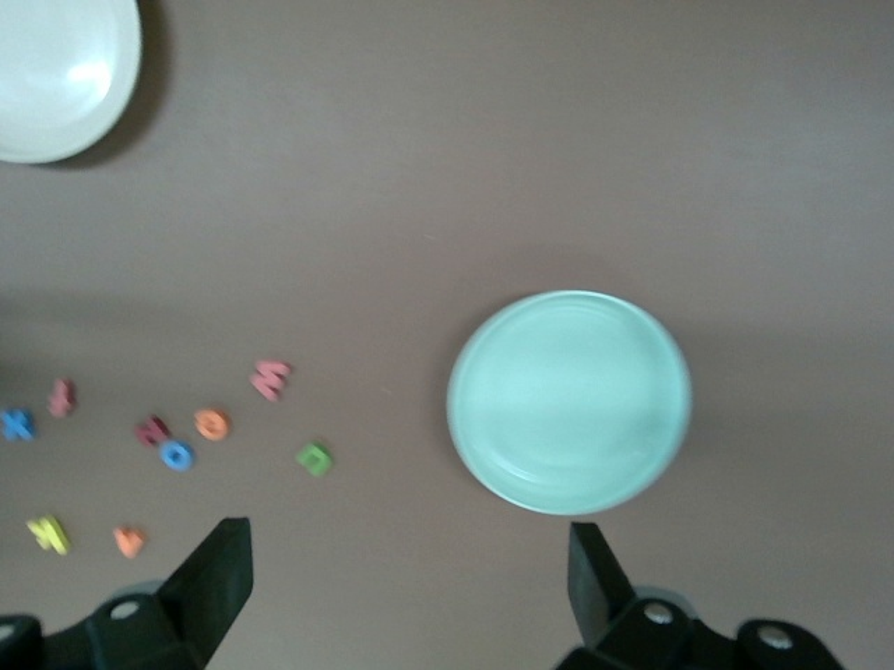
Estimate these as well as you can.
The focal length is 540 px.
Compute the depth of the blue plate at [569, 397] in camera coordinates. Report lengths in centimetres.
approx. 46.9 cm

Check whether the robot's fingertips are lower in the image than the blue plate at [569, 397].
yes

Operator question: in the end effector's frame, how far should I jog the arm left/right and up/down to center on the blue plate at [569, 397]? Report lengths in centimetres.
right: 11.7 cm / down: 2.8 cm

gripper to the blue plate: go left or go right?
right

